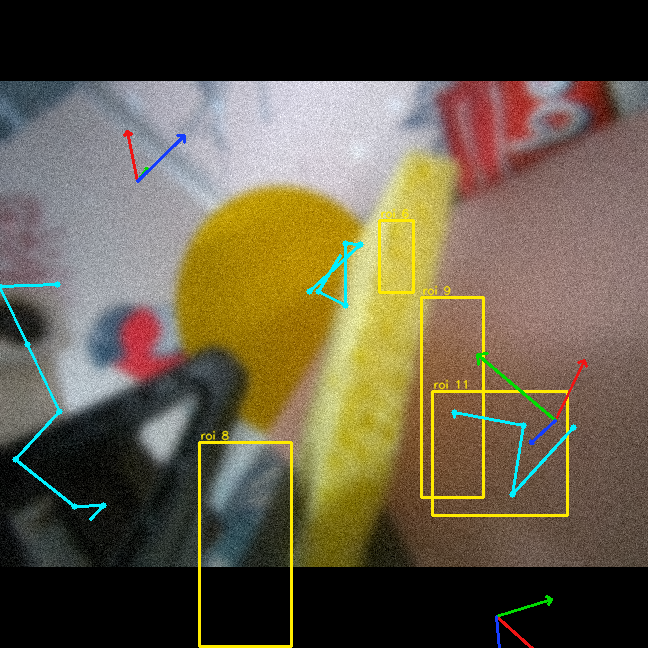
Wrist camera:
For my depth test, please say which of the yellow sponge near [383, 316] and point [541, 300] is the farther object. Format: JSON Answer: {"estimate": "point [541, 300]"}
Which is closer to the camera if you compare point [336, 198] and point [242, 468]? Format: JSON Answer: {"estimate": "point [336, 198]"}
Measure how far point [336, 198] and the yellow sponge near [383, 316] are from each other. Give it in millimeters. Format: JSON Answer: {"estimate_mm": 394}
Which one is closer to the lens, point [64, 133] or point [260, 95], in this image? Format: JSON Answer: {"estimate": "point [260, 95]"}
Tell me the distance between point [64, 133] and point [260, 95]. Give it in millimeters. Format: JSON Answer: {"estimate_mm": 411}
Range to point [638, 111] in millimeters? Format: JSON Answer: {"estimate_mm": 114}
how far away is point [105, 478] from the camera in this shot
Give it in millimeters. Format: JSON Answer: {"estimate_mm": 98}
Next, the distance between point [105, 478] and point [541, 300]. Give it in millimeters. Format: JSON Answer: {"estimate_mm": 167}
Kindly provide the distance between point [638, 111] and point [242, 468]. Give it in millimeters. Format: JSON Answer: {"estimate_mm": 570}
